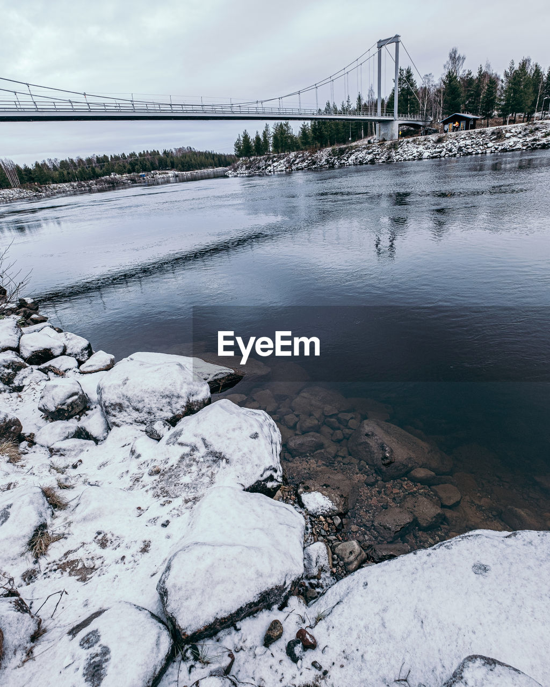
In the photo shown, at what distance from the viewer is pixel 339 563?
4047 millimetres

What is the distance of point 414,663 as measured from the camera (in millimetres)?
2688

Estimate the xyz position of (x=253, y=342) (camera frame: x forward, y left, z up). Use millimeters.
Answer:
(10180, 641, 24)

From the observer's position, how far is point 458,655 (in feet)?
8.56

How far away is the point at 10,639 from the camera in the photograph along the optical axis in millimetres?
2607

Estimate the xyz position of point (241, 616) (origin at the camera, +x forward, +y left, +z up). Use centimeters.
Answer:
(304, 30, -240)

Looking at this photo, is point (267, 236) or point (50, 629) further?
point (267, 236)

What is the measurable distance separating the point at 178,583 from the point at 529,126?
277 feet

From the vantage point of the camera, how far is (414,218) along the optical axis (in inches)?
822

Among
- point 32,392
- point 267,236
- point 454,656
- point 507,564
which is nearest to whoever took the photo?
point 454,656

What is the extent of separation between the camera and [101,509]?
4125 millimetres

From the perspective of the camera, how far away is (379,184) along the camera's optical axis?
39.1 meters

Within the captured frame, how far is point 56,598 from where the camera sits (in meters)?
3.22

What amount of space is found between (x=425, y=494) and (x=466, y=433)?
171cm

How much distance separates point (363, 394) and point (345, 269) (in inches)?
317

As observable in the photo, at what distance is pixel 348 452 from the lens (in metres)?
6.12

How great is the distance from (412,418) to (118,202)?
68.3 meters

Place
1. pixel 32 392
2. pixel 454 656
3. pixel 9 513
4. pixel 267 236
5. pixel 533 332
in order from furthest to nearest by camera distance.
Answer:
pixel 267 236
pixel 533 332
pixel 32 392
pixel 9 513
pixel 454 656

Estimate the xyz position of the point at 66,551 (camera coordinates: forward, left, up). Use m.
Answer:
(3.71, 2.24, -2.24)

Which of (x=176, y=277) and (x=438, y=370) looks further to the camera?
(x=176, y=277)

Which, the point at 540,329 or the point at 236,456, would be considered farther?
the point at 540,329

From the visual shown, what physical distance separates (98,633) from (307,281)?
40.1 ft

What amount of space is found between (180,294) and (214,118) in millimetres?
72486
